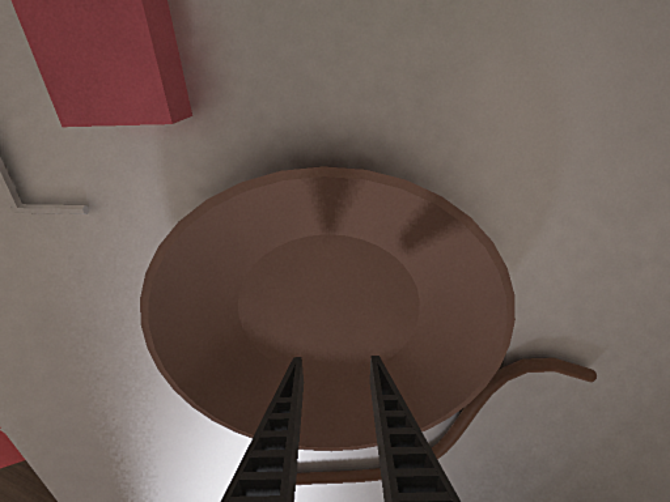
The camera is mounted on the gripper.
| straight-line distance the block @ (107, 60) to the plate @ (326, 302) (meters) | 0.11 |
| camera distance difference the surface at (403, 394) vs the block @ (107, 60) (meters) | 0.07 |
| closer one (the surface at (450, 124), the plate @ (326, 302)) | surface at (450, 124) |
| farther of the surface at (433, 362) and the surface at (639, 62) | surface at (433, 362) |
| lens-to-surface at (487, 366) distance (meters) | 0.14 |
